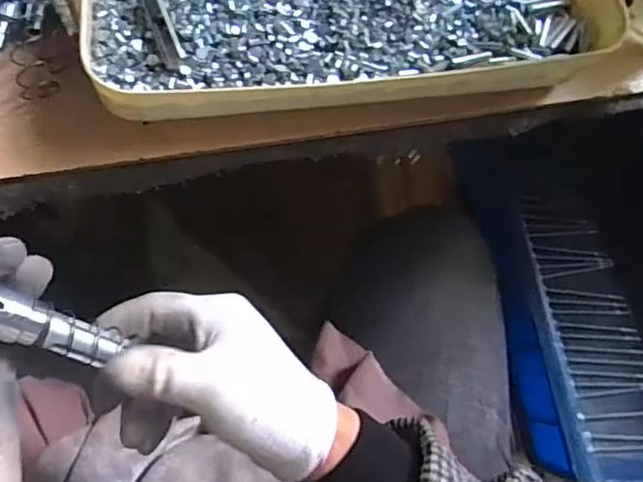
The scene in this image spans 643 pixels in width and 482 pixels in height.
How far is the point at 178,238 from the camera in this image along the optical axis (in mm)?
907

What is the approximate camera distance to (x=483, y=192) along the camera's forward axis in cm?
70.2

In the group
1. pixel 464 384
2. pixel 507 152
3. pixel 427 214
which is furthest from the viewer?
pixel 507 152

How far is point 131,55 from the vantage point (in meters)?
0.301

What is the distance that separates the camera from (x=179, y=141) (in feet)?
1.069

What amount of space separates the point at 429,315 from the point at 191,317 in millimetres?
274

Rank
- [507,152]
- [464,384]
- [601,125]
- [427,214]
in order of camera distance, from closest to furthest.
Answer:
[464,384]
[427,214]
[507,152]
[601,125]

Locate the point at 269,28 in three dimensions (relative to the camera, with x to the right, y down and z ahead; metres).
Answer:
(-0.031, -0.128, 0.325)

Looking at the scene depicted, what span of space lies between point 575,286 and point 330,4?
1.603 ft

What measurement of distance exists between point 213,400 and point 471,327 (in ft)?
0.981

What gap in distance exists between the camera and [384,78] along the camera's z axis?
32.5 cm

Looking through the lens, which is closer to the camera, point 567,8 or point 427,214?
point 567,8

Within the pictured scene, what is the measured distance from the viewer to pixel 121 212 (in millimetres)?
875

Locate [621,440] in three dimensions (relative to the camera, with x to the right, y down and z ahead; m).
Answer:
(0.295, 0.196, 0.652)

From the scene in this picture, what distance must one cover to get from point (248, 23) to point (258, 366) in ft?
0.641

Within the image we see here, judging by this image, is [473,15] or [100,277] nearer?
[473,15]

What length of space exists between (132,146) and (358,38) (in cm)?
15.0

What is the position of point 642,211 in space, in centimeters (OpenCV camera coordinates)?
(39.1, -4.2, 77.1)

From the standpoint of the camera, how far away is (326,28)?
13.10 inches

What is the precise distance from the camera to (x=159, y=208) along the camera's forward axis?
0.893 m

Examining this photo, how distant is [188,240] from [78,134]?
602 millimetres

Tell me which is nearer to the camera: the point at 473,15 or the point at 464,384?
the point at 473,15

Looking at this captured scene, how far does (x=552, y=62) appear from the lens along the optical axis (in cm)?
35.5
